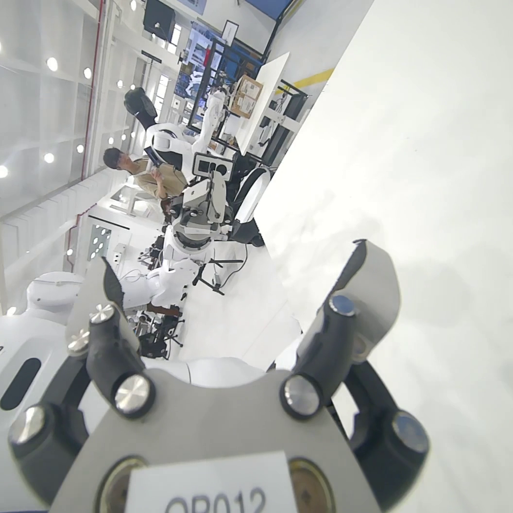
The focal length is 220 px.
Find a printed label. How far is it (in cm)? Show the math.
Position in the image: (212, 485)
Edges: (128, 482), (291, 482)
Size in the image = 291 - 128 = 163 px
Actual size ≈ 3.3 cm
Distance from the camera = focal length * actual size / size in the image = 220 * 3.3 / 163 = 4.5 cm
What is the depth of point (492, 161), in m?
0.19
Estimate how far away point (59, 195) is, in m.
3.90
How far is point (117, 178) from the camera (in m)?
4.92
